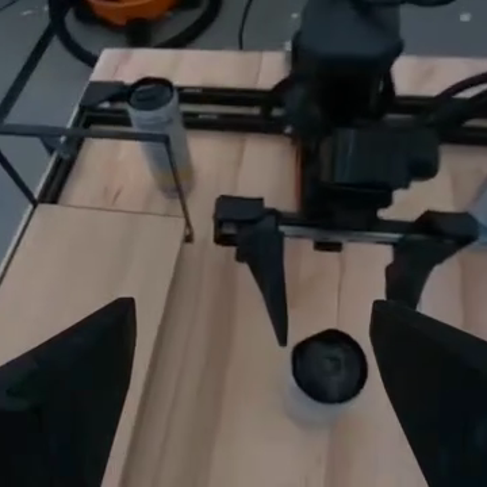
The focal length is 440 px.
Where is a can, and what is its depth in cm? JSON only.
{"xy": [150, 100], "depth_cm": 47.2}
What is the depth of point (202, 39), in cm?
201.1
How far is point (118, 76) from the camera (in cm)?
72.4
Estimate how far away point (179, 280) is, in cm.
53.2
